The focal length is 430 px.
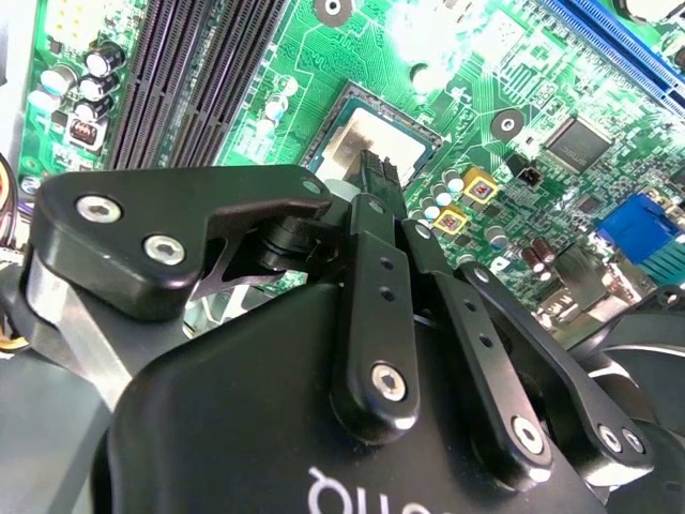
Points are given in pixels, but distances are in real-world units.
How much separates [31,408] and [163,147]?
0.164m

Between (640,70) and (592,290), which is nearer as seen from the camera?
(640,70)

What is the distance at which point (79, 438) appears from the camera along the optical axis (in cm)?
22.1

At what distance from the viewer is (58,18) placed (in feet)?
0.411

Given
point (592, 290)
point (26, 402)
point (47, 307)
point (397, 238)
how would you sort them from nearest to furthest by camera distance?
point (47, 307), point (397, 238), point (592, 290), point (26, 402)

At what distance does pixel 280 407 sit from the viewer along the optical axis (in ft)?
0.204

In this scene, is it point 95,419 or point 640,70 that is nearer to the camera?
point 640,70

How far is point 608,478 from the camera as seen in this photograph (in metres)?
0.088

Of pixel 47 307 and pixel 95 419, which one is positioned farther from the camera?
pixel 95 419

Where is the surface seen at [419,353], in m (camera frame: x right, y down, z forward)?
(0.016, 0.021, 0.089)

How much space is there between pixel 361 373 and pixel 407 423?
10 millimetres

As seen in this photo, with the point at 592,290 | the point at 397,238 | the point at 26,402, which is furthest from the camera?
the point at 26,402

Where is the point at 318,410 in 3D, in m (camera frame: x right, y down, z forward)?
(-0.003, 0.024, 0.065)

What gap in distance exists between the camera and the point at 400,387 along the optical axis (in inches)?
2.70

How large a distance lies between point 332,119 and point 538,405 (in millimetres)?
112

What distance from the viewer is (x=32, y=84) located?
0.487ft

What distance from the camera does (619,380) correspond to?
0.505ft

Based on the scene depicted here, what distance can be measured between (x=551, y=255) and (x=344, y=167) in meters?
0.098

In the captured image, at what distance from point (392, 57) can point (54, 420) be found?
0.241 m

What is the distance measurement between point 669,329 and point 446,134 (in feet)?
0.327

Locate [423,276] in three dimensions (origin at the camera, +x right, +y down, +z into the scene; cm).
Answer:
(2.2, 0.6, 11.2)

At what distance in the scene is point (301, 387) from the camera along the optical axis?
2.64 inches

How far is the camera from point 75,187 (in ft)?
0.241
